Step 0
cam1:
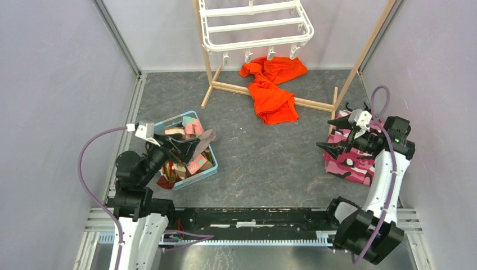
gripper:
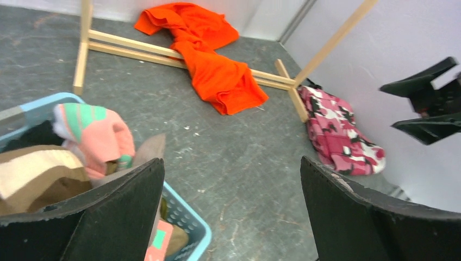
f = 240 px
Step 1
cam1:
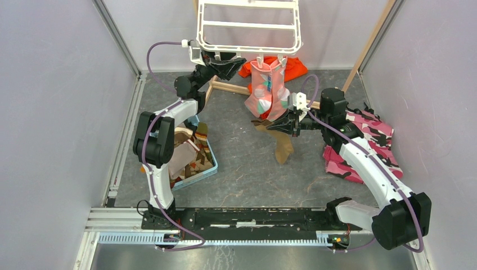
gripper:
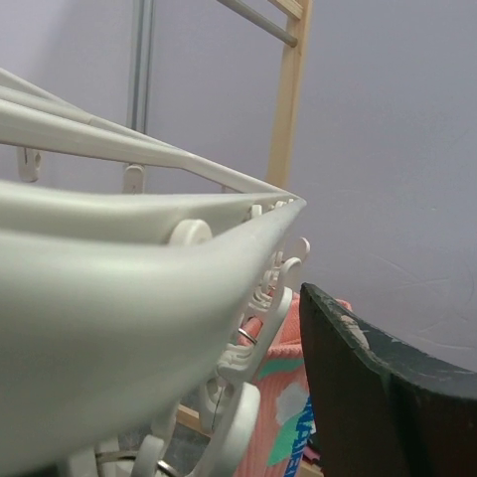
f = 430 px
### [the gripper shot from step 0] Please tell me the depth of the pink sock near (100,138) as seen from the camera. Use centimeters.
24.4 centimeters.

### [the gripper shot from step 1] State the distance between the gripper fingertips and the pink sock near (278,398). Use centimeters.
9.7 centimeters.

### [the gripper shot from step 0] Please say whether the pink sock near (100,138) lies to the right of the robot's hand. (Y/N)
N.

